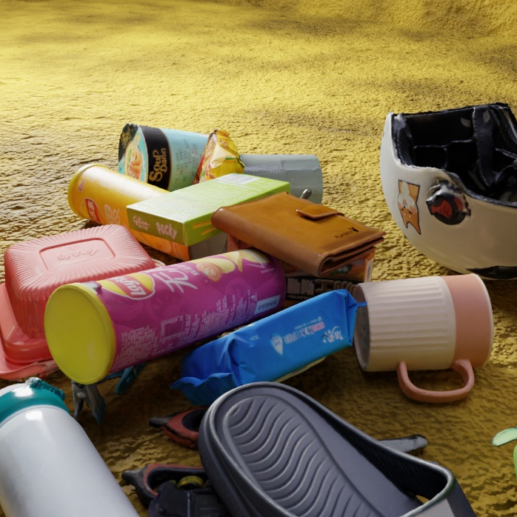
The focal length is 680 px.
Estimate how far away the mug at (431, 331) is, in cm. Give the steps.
Edge pixels: (353, 338), (493, 338)
True size across the view ≈ 12.3 cm
Apparent size = 493 - 353 = 140 px
Distance = focal length · true size / apparent size = 680 · 12.3 / 140 = 59.7 cm
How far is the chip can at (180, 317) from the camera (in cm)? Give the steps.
Edge pixels: (46, 339), (286, 291)
True size across the view ≈ 20.0 cm
Apparent size = √((286 - 46)² + (339 - 291)²) = 245 px
Distance = focal length · true size / apparent size = 680 · 20.0 / 245 = 55.5 cm
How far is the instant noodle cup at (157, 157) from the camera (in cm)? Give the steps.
Edge pixels: (118, 149), (200, 161)
True size across the view ≈ 11.3 cm
Apparent size = √((200 - 118)² + (161 - 149)²) = 83 px
Distance = focal length · true size / apparent size = 680 · 11.3 / 83 = 92.6 cm
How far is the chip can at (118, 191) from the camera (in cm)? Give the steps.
Edge pixels: (69, 181), (226, 247)
True size across the view ≈ 20.1 cm
Apparent size = √((226 - 69)² + (247 - 181)²) = 170 px
Distance = focal length · true size / apparent size = 680 · 20.1 / 170 = 80.4 cm
